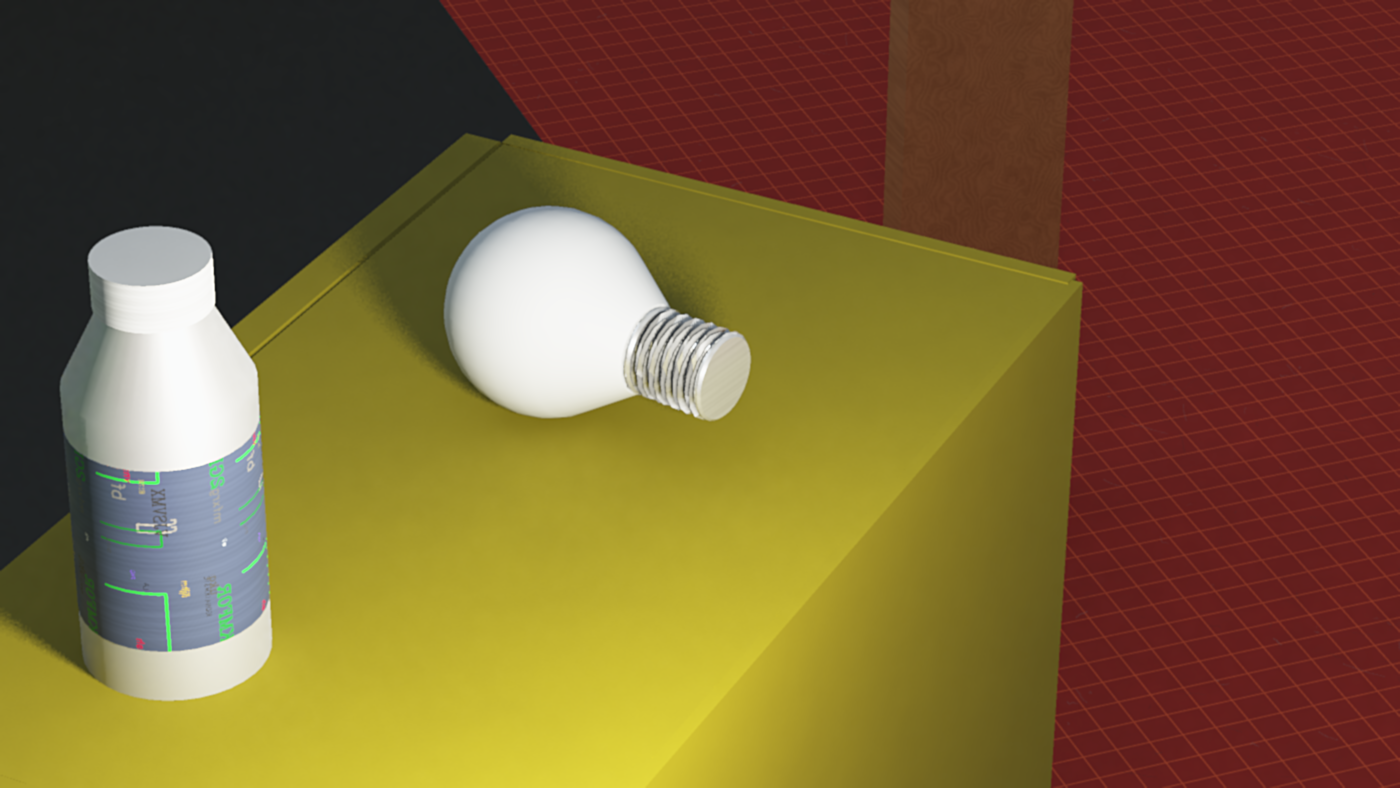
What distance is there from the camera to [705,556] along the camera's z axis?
1.111 m

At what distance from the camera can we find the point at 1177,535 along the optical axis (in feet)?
10.826

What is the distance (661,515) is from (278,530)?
0.104m

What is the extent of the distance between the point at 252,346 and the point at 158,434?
7.60 inches

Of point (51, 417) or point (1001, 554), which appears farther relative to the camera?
point (51, 417)

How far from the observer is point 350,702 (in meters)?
1.052

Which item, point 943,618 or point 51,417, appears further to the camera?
point 51,417

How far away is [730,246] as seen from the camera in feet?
4.120

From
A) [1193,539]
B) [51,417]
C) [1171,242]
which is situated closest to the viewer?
[51,417]

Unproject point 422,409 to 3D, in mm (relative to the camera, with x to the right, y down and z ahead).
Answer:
(-78, 4, 1174)

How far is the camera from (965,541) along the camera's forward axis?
1.199 m

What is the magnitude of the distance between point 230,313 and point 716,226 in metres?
0.947

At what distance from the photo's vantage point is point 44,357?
7.019ft

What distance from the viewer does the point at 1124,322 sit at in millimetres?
3586

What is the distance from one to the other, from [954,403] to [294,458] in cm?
18.7

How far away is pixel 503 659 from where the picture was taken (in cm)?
106.9

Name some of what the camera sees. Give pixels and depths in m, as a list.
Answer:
- bottle (165,476): 1.018 m

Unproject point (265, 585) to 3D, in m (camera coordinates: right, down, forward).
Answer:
(-0.111, 0.049, 1.059)
